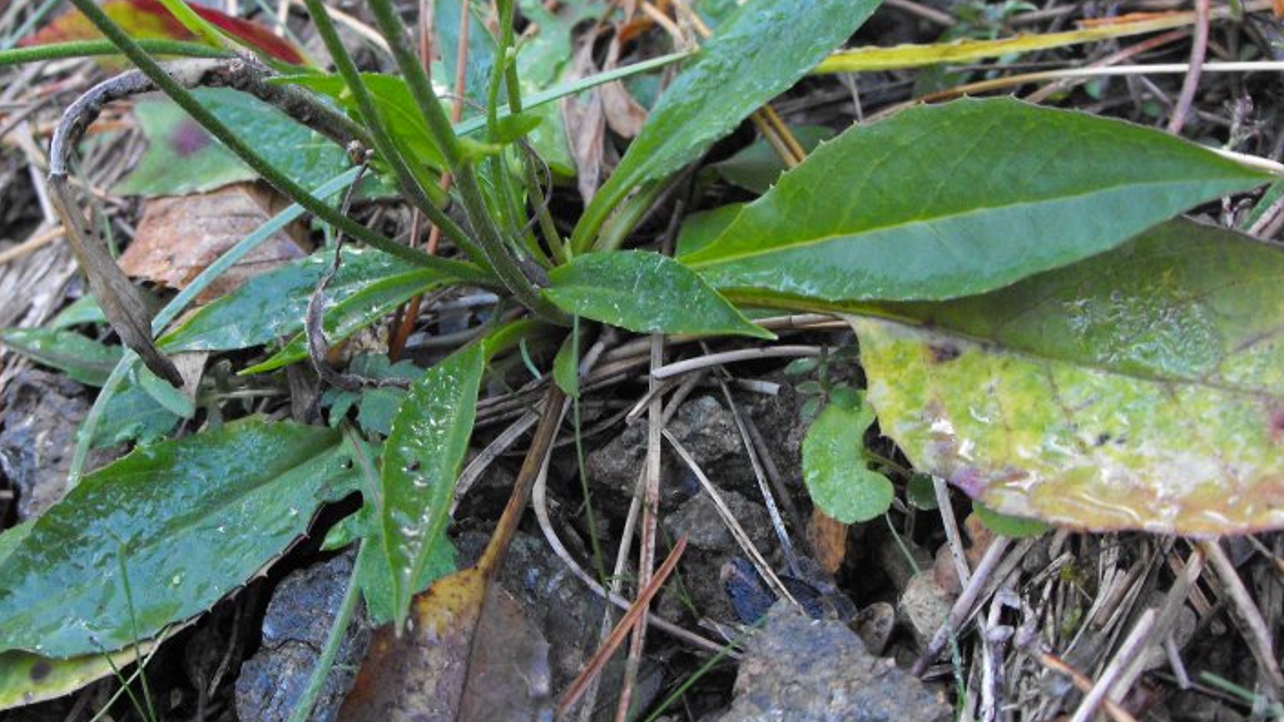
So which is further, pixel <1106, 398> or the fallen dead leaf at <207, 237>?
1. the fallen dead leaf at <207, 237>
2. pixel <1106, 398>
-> 1
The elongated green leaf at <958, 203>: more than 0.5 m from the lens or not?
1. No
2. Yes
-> 1
